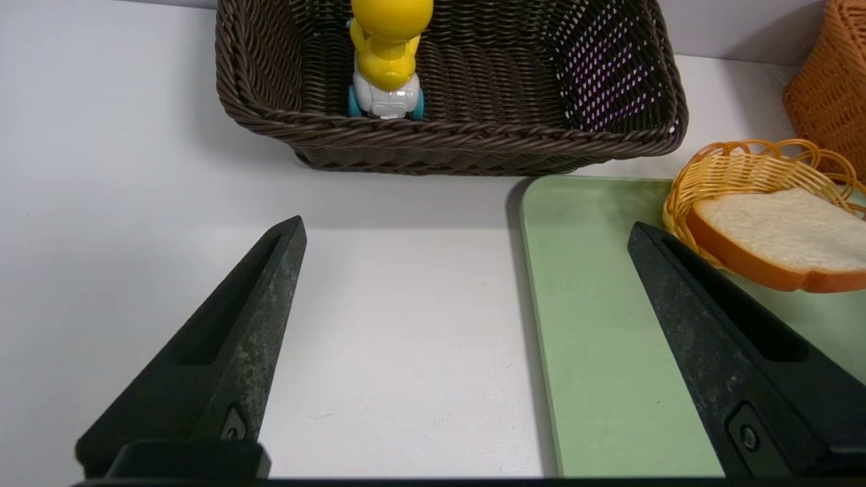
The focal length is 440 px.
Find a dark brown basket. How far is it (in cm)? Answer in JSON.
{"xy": [555, 99], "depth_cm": 39.7}
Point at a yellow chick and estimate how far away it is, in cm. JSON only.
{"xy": [389, 22], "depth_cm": 27.0}
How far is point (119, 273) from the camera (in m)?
0.288
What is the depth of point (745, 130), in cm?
43.9
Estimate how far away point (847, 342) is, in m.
0.362
